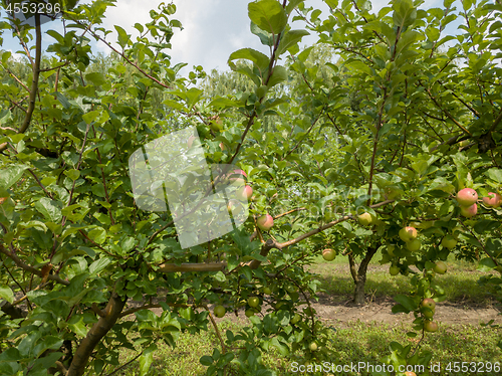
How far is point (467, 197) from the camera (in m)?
1.013
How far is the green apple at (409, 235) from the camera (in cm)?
119.8
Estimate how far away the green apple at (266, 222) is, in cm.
120.7
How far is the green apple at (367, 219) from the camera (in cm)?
115.6
